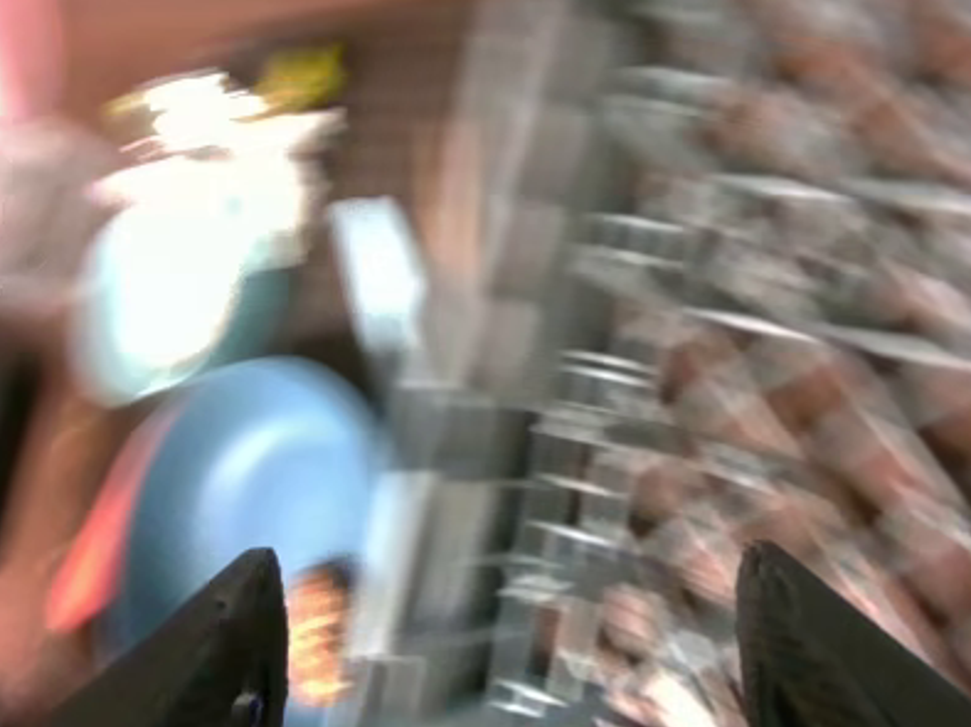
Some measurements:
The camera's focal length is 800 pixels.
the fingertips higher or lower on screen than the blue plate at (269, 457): Lower.
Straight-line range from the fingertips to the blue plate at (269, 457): 36.9cm.
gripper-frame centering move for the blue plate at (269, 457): 13.7cm to the left, 17.9cm down.
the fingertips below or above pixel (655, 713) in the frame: Above.
